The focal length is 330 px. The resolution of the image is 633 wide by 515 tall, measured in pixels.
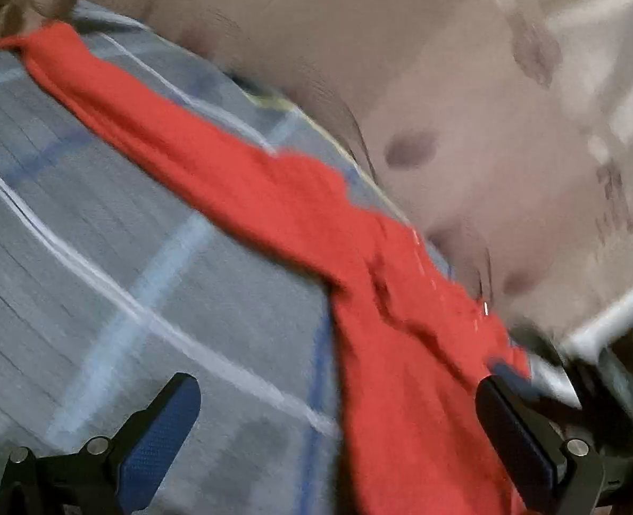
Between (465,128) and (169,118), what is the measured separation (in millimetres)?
362

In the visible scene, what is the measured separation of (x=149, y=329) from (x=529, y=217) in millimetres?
496

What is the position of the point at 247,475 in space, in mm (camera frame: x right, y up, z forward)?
(-32, -94, 118)

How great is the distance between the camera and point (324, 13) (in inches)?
12.53

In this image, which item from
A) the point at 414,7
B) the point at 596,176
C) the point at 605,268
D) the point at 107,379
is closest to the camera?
the point at 107,379

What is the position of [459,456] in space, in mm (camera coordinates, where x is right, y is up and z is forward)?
(116, -162, 214)

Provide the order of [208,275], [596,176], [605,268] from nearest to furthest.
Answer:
[208,275]
[596,176]
[605,268]

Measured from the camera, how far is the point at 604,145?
320 millimetres

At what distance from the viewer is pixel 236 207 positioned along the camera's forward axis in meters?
0.22

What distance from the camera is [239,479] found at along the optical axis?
0.377 feet

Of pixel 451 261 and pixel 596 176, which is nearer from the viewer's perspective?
pixel 596 176

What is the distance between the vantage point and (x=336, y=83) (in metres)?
0.38

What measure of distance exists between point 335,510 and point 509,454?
107mm

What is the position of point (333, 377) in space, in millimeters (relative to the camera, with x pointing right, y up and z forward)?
(10, -76, 198)

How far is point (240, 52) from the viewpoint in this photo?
1.189ft

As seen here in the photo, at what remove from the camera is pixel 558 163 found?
1.193 feet

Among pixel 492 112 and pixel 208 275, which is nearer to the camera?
pixel 208 275

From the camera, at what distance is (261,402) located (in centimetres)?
15.1

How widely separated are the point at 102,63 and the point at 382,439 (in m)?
0.36

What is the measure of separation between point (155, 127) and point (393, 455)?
273 mm

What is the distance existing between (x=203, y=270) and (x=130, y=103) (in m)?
0.14

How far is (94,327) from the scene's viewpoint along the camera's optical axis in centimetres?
11.2
